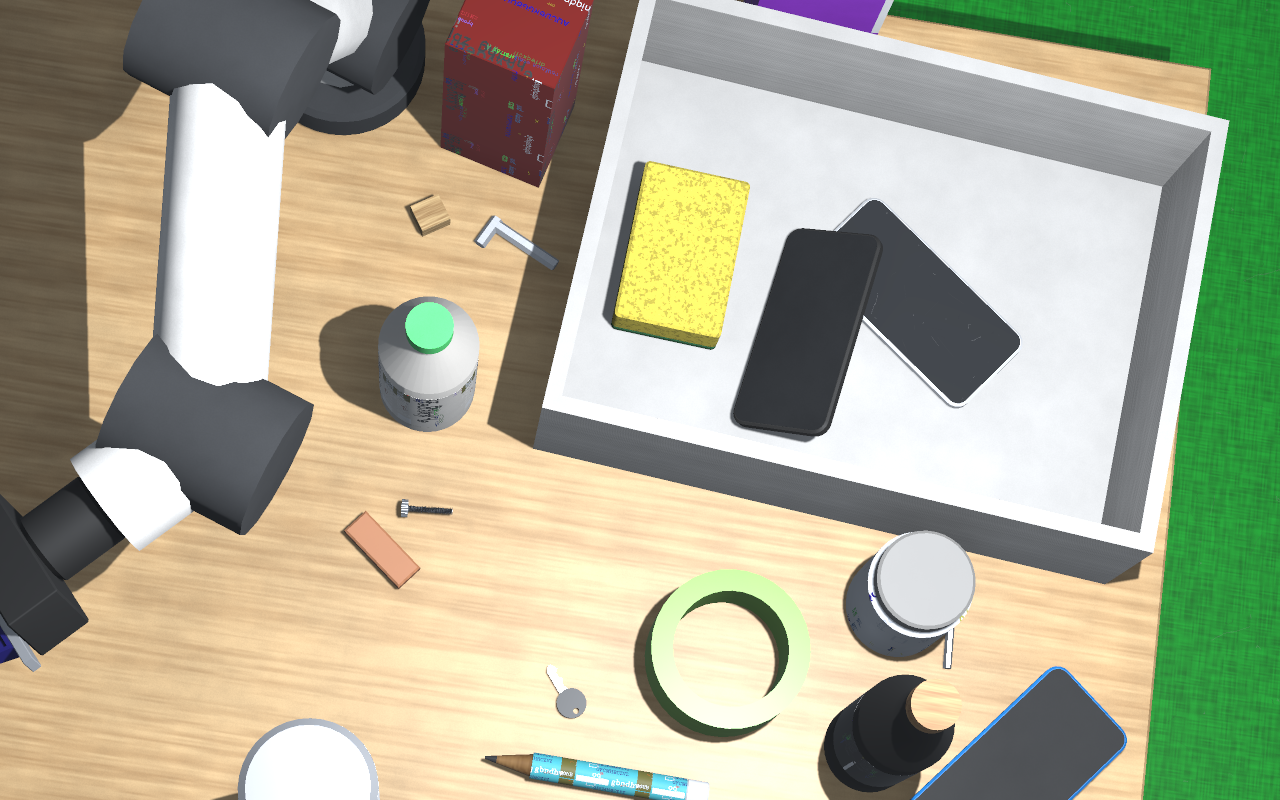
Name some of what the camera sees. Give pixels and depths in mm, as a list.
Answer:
- bolt [422,509]: 1762 mm

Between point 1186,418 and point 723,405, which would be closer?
point 723,405

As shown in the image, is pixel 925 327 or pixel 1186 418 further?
pixel 1186 418

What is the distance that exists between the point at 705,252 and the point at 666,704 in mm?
306

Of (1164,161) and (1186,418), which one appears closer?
(1164,161)

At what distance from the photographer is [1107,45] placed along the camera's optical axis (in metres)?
2.724

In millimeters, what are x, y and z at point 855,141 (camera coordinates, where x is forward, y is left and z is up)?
(1855, -151, 182)

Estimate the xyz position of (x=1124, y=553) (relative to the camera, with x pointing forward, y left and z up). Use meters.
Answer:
(1.701, -0.312, -0.099)

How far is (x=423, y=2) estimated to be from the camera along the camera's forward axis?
1749mm

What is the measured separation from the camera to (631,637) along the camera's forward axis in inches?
69.37

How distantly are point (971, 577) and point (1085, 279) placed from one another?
279 millimetres

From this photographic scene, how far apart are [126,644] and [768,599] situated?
1.383 feet

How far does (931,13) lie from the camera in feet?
8.908

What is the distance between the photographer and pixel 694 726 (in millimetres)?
1732

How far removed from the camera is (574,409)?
5.485 ft

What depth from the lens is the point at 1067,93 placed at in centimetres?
175.2

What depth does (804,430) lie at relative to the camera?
175.9 cm

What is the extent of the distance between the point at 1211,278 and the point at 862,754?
1175mm
